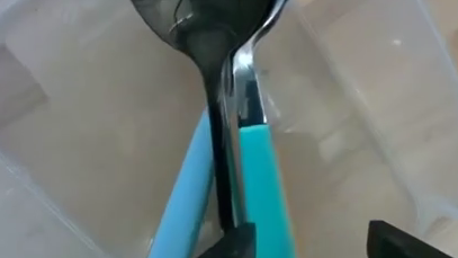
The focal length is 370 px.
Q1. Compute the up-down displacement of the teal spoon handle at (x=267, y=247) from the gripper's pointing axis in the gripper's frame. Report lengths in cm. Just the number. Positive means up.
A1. -0.6

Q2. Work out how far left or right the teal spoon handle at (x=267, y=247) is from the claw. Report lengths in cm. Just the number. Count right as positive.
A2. -1.4

